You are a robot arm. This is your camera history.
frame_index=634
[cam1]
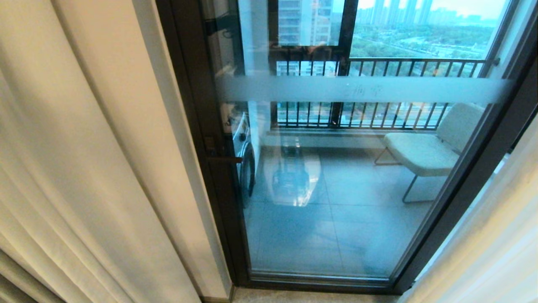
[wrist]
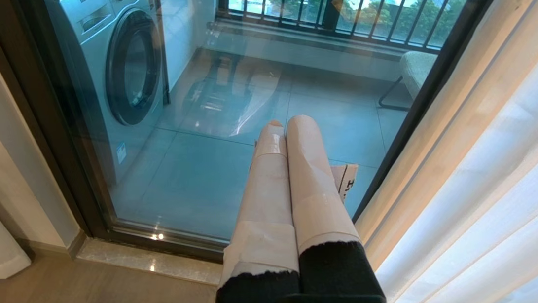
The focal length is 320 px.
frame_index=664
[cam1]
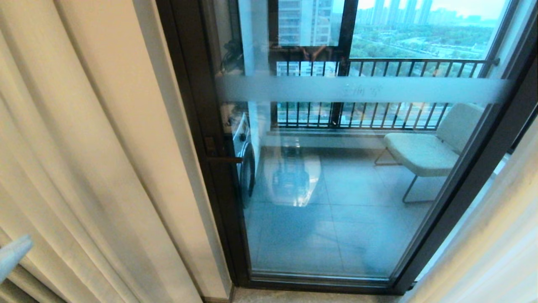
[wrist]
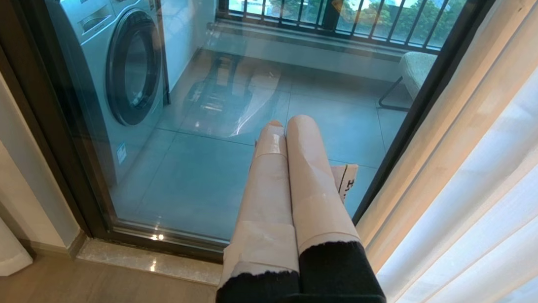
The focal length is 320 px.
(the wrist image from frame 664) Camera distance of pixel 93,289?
113.3 centimeters

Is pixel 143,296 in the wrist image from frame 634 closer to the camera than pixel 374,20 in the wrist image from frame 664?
No

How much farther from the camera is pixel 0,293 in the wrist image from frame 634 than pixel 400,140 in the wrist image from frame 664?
28.5 centimeters

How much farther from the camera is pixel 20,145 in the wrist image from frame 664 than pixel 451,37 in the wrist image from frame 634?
24.1 centimeters

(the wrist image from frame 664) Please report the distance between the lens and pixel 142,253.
125.7 centimeters

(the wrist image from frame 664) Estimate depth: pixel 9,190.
93.7 centimeters

